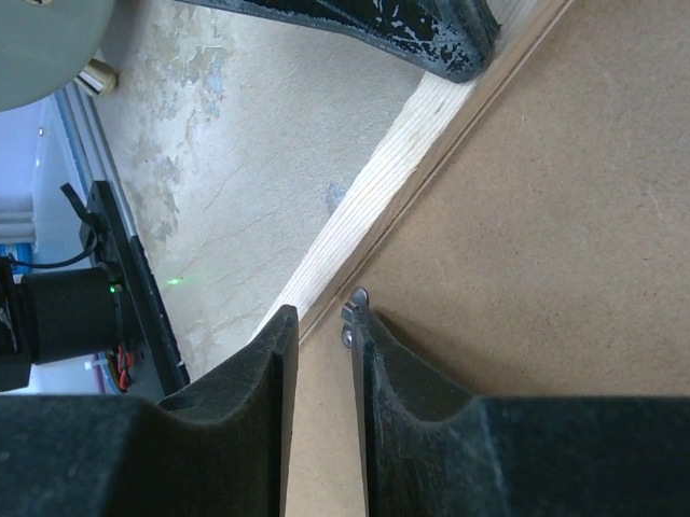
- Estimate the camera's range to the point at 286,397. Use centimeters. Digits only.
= 10.8
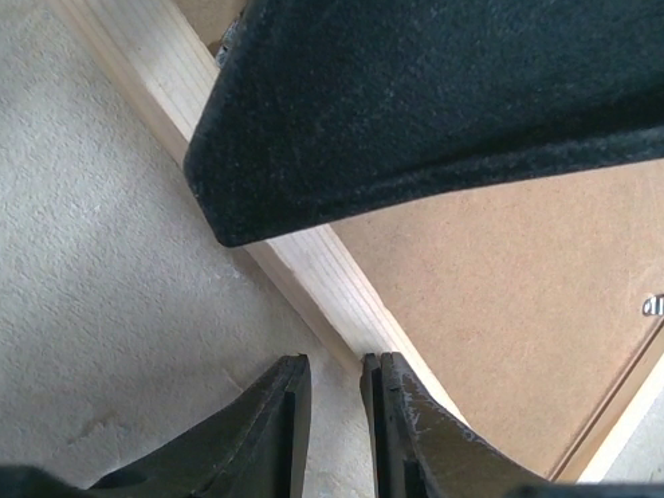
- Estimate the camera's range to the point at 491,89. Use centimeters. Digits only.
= 6.0
